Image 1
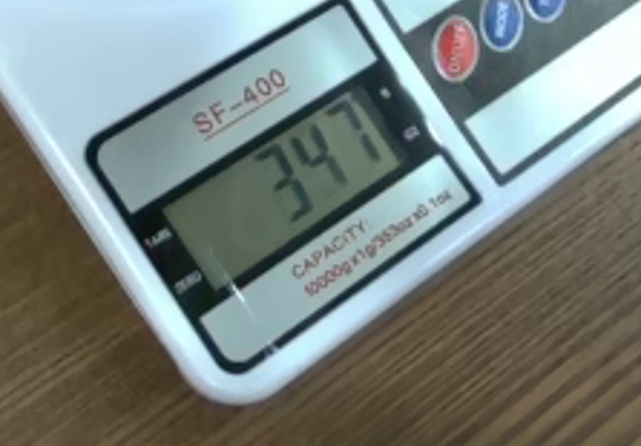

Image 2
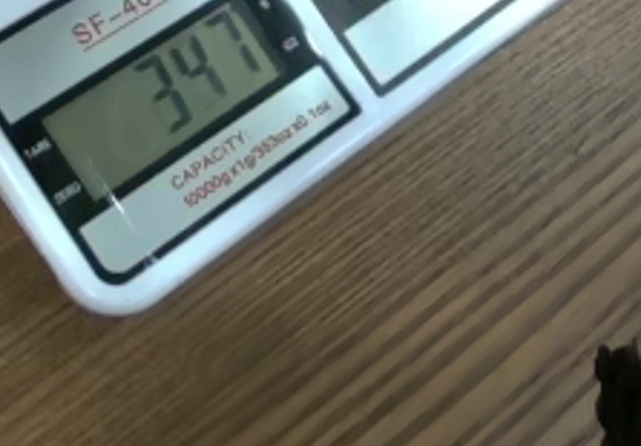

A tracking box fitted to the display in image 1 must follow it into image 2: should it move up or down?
Up
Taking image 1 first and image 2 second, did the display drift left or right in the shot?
Left
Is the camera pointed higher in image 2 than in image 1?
No
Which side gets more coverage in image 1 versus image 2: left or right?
Left
